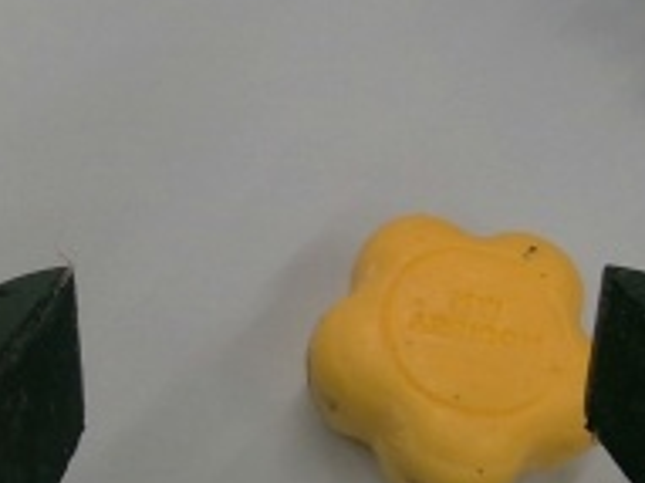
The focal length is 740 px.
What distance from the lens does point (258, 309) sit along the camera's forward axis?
18.9 centimetres

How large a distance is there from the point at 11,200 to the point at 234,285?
0.068m

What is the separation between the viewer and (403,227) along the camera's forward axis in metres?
0.169

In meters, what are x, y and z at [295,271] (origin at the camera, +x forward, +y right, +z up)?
(0.196, -0.008, -0.008)

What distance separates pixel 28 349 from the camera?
0.260 ft

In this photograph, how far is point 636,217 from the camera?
0.706 ft

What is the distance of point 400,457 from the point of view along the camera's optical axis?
14.7cm

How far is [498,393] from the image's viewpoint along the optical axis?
5.79 inches

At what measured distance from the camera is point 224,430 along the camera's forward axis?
0.564 ft

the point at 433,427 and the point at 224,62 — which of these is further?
the point at 224,62

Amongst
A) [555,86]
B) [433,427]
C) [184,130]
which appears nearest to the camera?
[433,427]

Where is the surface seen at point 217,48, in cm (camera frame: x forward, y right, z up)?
(23.5, -3.4, 6.2)

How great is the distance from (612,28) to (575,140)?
0.171 ft

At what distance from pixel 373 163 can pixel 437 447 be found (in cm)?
9.7

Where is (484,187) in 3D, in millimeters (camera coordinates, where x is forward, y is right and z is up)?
(216, 46, 15)

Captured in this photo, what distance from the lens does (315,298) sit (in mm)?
193

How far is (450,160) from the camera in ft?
0.723

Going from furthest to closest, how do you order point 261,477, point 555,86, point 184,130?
point 555,86
point 184,130
point 261,477

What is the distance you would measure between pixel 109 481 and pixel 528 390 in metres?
0.094

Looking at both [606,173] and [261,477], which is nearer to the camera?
[261,477]

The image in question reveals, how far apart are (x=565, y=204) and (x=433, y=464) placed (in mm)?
102

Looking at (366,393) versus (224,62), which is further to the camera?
(224,62)

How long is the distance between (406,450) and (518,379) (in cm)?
2.6
